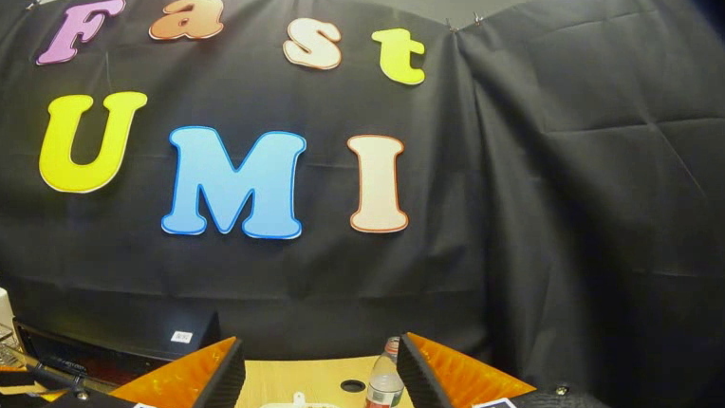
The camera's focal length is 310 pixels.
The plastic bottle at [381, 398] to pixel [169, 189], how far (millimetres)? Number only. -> 638
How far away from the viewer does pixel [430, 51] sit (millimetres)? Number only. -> 952
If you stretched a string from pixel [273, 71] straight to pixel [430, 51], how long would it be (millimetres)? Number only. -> 577
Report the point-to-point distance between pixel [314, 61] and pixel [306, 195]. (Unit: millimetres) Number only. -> 447
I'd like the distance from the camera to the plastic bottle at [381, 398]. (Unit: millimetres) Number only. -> 363
